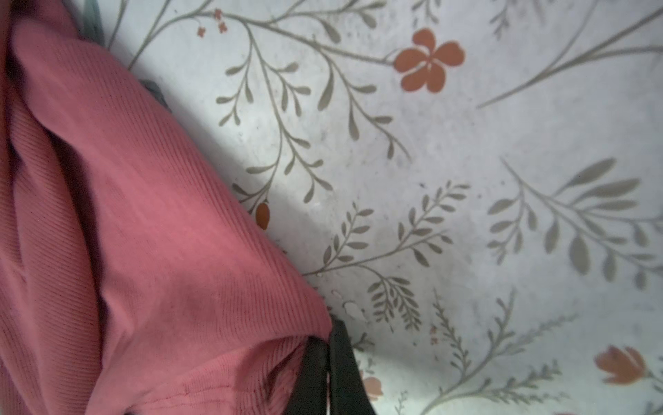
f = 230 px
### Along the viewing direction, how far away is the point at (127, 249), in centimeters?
10.8

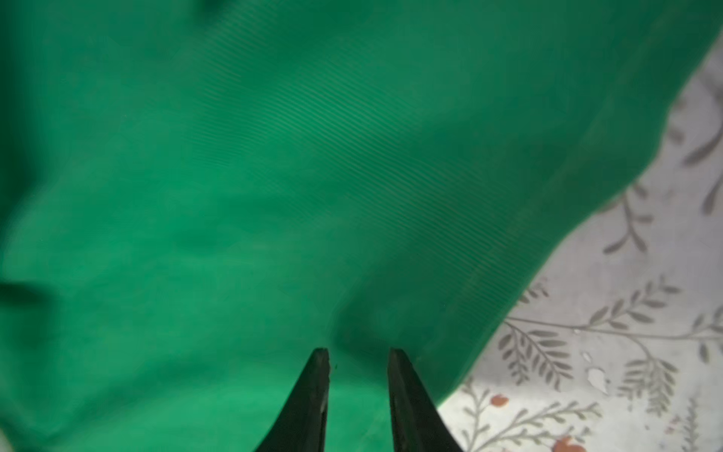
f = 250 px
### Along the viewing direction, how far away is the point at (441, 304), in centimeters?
9.9

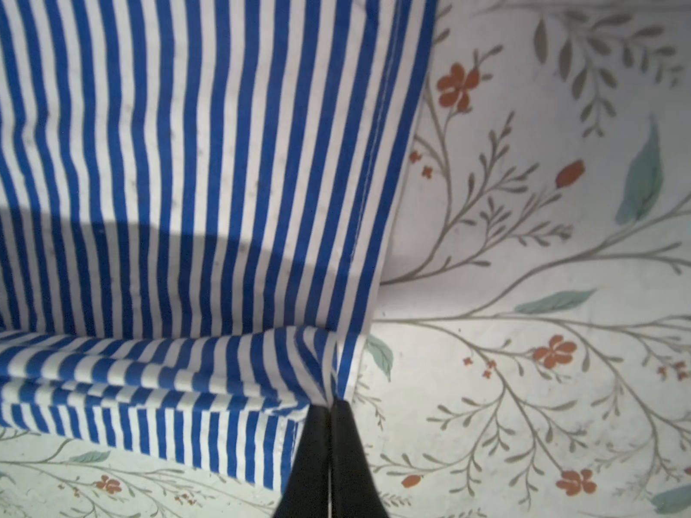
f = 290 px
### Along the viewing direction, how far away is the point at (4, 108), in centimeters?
9.7

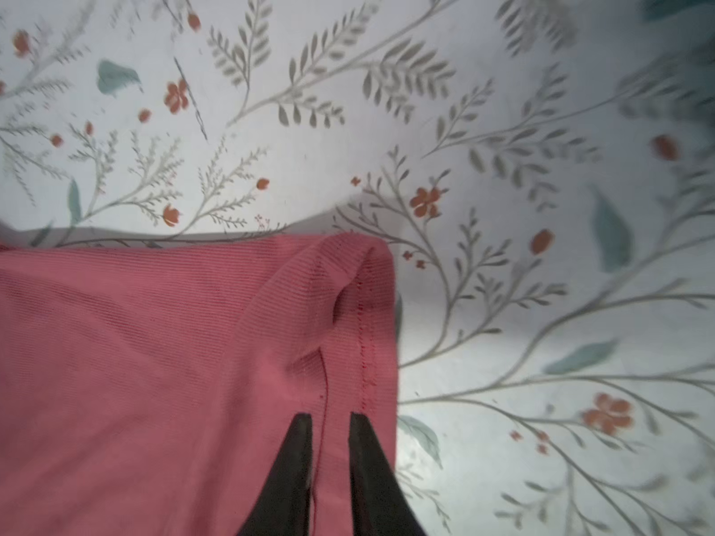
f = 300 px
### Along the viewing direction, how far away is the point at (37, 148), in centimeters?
17.2

